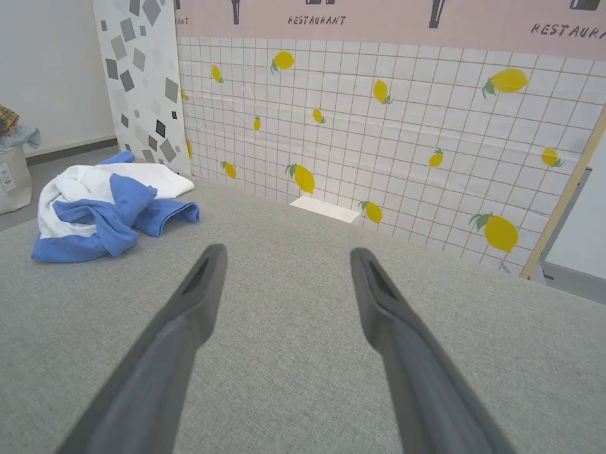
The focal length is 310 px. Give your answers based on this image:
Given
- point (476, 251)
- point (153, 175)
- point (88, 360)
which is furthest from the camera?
point (476, 251)

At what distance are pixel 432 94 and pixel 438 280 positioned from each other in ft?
1.979

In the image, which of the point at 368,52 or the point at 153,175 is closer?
the point at 153,175

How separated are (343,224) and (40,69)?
6.070 feet

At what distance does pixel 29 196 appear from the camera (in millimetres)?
1215

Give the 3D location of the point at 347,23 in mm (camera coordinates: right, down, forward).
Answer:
(117, -534, 816)

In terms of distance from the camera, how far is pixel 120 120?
4.770 feet

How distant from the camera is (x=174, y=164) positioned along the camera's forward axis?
1.386 metres

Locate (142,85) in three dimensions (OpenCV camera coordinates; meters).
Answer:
(-0.688, -0.610, 1.273)

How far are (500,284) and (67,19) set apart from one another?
210.3 centimetres

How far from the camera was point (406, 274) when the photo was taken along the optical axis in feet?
1.219

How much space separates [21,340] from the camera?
257mm

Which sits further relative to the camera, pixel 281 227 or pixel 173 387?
pixel 281 227

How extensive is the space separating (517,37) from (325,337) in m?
0.773

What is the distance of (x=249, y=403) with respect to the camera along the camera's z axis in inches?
8.78

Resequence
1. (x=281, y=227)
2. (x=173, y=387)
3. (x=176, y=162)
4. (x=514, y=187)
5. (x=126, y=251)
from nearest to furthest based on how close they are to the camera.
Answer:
(x=173, y=387)
(x=126, y=251)
(x=281, y=227)
(x=514, y=187)
(x=176, y=162)

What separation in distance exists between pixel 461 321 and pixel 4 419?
392mm

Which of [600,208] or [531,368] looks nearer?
[531,368]

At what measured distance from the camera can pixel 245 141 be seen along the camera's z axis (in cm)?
113.7

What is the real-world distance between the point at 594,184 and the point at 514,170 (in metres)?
0.265

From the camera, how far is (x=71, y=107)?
160.6 cm

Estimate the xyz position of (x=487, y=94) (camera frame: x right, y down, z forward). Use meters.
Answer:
(0.424, -0.305, 0.743)

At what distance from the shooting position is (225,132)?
45.98 inches
